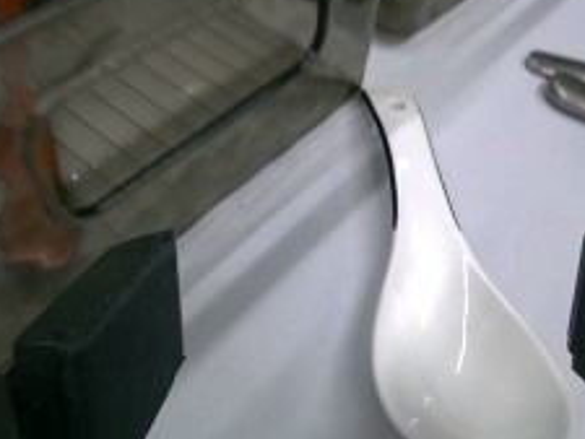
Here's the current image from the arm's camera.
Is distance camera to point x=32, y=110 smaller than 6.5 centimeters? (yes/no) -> no
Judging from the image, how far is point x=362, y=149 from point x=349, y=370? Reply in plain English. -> About 8 centimeters, straight-line.
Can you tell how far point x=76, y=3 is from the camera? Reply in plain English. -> Roughly 9 centimeters from the viewpoint.
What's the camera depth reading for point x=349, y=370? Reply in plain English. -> I'd estimate 14 centimeters.
